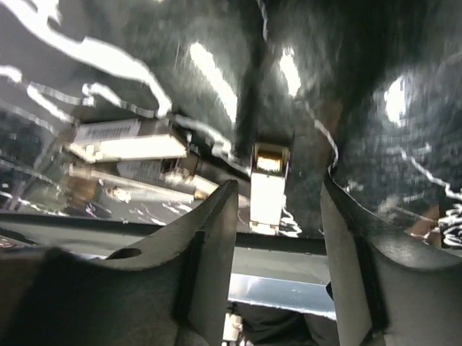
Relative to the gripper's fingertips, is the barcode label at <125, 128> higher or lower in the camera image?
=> higher
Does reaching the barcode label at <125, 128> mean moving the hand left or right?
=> left
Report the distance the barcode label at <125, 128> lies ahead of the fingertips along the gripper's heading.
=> 0.3 in
